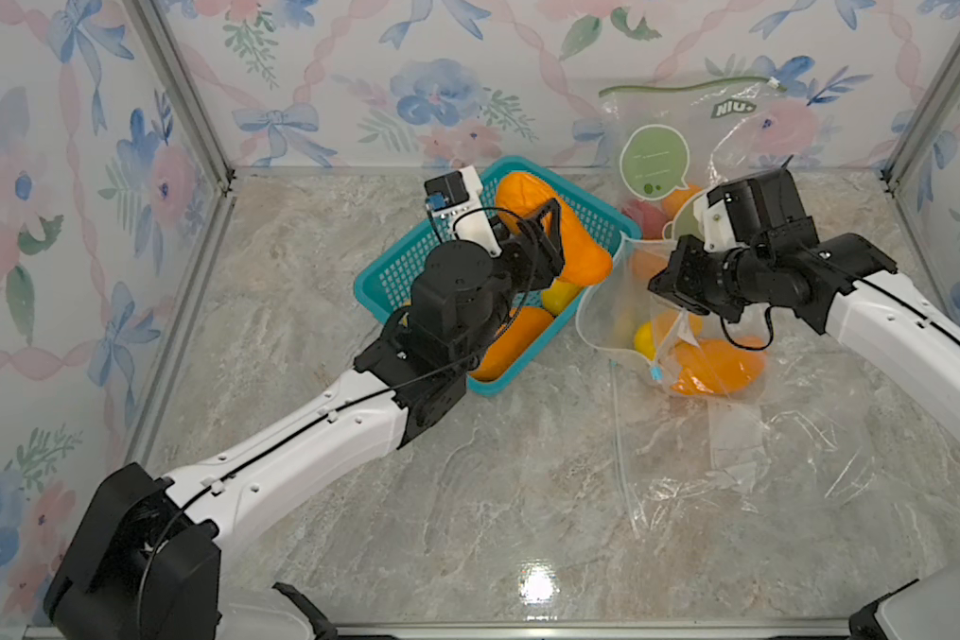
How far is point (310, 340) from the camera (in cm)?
101.9
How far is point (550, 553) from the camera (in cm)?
83.9
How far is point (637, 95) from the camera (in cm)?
93.9
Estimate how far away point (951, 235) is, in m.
1.119
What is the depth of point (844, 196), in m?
1.203
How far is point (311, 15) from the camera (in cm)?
103.9
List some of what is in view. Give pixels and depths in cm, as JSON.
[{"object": "clear zip-top bag green print", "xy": [666, 139], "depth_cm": 97.5}]
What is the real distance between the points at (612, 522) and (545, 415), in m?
0.161
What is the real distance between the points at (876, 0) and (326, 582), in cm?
106.7
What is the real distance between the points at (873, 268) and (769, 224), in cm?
9.6
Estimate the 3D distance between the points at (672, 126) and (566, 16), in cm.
23.2
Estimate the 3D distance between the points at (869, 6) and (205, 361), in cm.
108.5
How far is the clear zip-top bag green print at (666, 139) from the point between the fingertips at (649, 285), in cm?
24.2
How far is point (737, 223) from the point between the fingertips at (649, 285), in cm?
18.5
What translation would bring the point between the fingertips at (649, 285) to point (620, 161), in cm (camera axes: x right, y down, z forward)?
-1.5, -16.4, 13.0
